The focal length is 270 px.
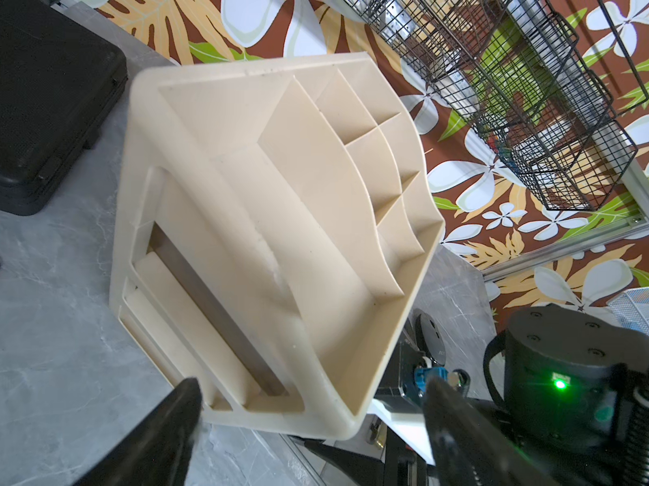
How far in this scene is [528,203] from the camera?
69.5 cm

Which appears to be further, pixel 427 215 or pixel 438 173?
pixel 438 173

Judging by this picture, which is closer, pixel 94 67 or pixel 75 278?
pixel 75 278

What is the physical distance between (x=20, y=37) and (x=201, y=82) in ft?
1.099

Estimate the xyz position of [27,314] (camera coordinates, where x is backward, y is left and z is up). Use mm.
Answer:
(-244, 281, -63)

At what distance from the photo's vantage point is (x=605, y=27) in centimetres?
40.9

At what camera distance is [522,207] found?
70.7cm

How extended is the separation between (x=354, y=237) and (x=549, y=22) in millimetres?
422

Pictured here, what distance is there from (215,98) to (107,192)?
0.282 meters

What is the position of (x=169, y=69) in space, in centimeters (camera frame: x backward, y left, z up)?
(-11.4, 6.7, 7.0)

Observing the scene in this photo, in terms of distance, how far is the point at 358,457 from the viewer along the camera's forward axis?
8.31 inches

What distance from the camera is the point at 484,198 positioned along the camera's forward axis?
691mm

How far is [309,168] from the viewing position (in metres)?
0.212

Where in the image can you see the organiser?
[260, 218]

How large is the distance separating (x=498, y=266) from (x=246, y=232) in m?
0.995

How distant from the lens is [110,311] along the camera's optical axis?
0.928 feet

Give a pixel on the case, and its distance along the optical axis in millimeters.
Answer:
(7, 105), 244 millimeters

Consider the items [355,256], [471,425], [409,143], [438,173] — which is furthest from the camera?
[438,173]

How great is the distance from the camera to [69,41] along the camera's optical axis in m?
0.304
